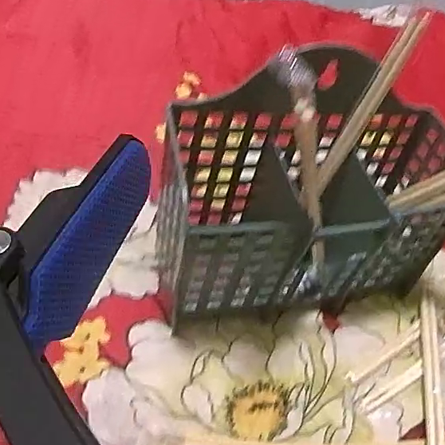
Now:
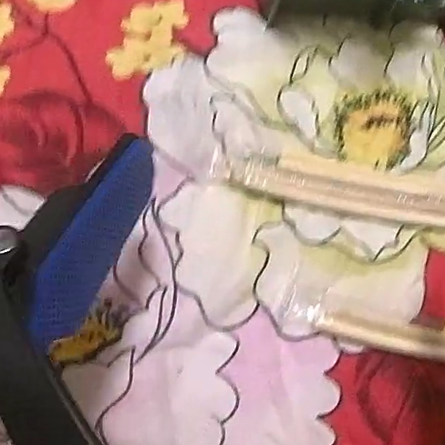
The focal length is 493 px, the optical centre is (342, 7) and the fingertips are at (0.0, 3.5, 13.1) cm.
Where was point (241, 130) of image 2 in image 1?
[156, 421]
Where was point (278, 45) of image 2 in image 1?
[180, 353]
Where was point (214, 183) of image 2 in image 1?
out of view
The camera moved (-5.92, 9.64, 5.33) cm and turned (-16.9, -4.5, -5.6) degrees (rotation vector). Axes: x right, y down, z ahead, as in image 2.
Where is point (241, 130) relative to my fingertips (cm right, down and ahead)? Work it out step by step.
Match in image 1: (156, 421)
Lens distortion: too large to triangulate
Depth by eye ~ 17.7 cm
Right of the camera ~ -3.7 cm
Down from the camera ~ 4.6 cm
Offset = (right, down, depth) - fingertips = (-3.7, 4.6, 17.7) - (0.0, 3.5, 13.1) = (-3.7, 1.1, 4.6) cm
Between the fingers? no
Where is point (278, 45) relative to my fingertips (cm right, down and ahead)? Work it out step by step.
Match in image 1: (180, 353)
Lens distortion: too large to triangulate
Depth by eye ~ 21.5 cm
Right of the camera = (x - centre x) * depth / focal length = (278 - 342) * 21.5 / 493 = -2.8 cm
Down from the camera = (y - centre y) * depth / focal length = (45 - 7) * 21.5 / 493 = 1.7 cm
Offset = (right, down, depth) - fingertips = (-2.8, 1.7, 21.5) - (0.0, 3.5, 13.1) = (-2.8, -1.8, 8.4) cm
Between the fingers? no
